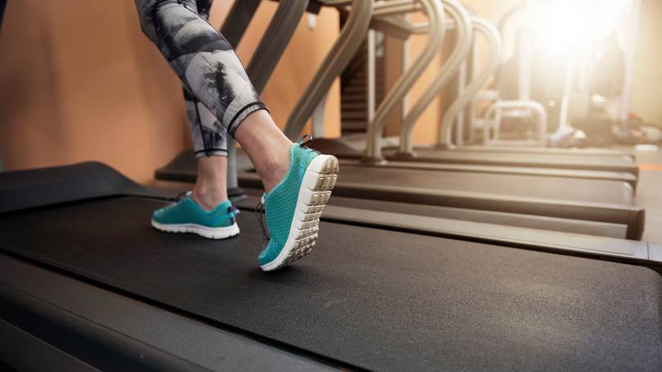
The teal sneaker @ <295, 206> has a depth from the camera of 97.0 centimetres.
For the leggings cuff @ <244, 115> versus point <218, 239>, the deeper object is point <218, 239>.
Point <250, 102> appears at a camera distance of 100.6 centimetres.
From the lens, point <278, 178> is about 99.7 centimetres away.
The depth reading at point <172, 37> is 104.1 centimetres.
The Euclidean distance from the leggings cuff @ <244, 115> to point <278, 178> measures 13.6 centimetres.
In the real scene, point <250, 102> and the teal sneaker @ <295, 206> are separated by 22.1 centimetres, point to point.
